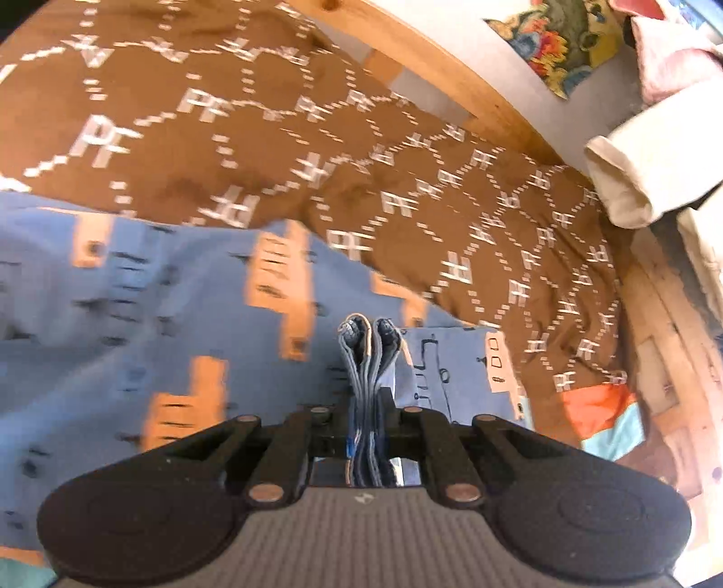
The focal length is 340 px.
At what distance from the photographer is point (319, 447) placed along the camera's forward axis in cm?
9.2

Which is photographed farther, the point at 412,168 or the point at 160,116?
the point at 412,168

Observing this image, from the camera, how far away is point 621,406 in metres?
0.35

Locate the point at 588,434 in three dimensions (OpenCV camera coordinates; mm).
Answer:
(279, 151, 334)

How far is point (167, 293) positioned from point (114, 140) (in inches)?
3.78

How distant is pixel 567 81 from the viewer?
1.410 ft

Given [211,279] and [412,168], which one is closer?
[211,279]

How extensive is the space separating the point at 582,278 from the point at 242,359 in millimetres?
435

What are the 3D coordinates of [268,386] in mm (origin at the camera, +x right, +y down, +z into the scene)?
(-54, 40, 179)

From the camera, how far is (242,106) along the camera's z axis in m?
0.20

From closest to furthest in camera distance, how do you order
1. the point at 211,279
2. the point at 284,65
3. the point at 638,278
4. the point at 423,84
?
the point at 211,279
the point at 284,65
the point at 423,84
the point at 638,278

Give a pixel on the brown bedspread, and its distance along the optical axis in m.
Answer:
[270, 135], 0.216 m

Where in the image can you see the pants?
(366, 400)

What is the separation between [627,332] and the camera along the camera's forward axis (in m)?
0.42

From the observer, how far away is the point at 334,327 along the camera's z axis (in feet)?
0.70

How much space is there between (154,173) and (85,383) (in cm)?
12.1

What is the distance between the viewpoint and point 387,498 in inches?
2.41

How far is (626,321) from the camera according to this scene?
0.44m

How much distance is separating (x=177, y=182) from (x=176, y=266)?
0.178 feet
